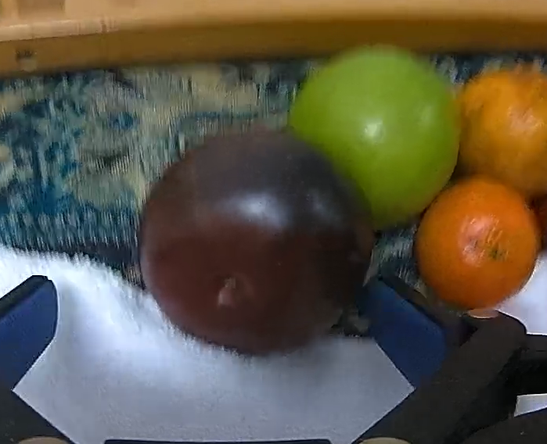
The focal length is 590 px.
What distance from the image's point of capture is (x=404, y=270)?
18.6 cm

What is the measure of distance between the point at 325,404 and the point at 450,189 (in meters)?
0.077

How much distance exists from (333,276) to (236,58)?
0.383ft

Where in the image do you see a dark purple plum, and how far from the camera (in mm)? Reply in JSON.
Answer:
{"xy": [256, 240], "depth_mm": 141}

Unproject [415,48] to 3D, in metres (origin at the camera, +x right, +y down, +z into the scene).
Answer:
(0.062, -0.073, 0.238)

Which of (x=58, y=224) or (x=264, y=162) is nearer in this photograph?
(x=264, y=162)

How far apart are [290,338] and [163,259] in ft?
0.130

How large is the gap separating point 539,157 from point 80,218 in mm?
155

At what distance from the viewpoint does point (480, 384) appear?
0.261 feet

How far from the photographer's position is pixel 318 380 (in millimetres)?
164

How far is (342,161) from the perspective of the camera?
0.169m

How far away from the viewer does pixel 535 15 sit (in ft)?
0.758

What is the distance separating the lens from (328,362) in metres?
0.167

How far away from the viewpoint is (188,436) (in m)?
0.152

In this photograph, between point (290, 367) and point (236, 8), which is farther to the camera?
point (236, 8)

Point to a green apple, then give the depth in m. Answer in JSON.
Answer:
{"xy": [377, 130], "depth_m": 0.167}

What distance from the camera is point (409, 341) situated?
0.124 meters

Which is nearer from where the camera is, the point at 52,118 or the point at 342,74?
the point at 342,74

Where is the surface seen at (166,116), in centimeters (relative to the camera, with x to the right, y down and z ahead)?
(-4.0, -3.9, 21.2)
